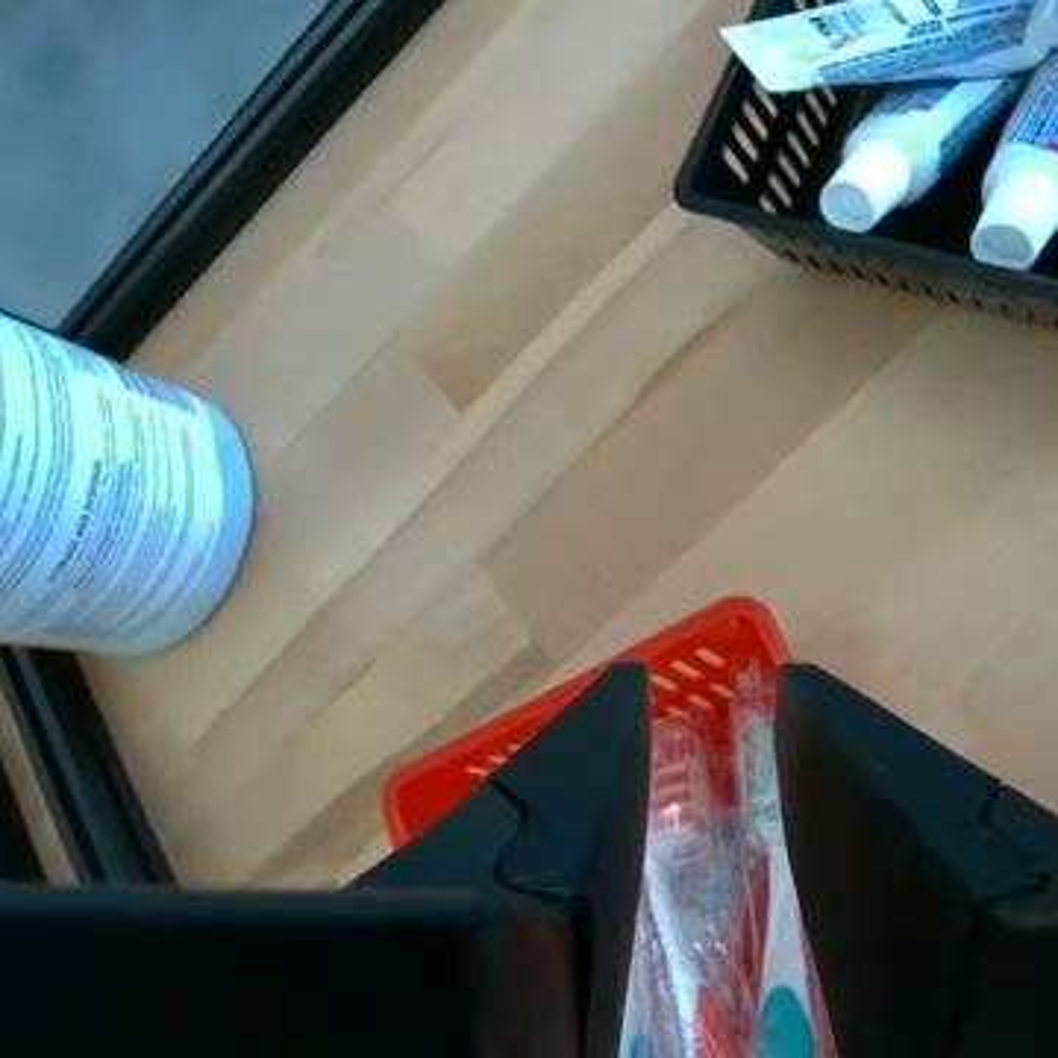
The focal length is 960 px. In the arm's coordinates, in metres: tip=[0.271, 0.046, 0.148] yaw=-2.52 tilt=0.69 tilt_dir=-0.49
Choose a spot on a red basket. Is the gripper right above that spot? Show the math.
Red basket: at (724, 636)
Spot straight below the gripper: (871, 753)
Error right in the picture ≈ -0.026 m
Error up in the picture ≈ 0.026 m
Picture right, in the arm's axes = (cos(yaw), sin(yaw)) = (cos(-2.52), sin(-2.52)) = (-0.813, -0.582)
Picture up, in the arm's axes = (-sin(yaw), cos(yaw)) = (0.582, -0.813)
Move = error right × picture right + error up × picture up = -0.026 × (-0.813, -0.582) + 0.026 × (0.582, -0.813) = (0.036, -0.006) m
Target = tip + move = (0.271, 0.046) + (0.036, -0.006) = (0.307, 0.040) m
Length of the move = √(0.036² + (-0.006)²) = 0.036 m
Lined up (within 0.02 m)? 0.036 ≥ 0.02, so no
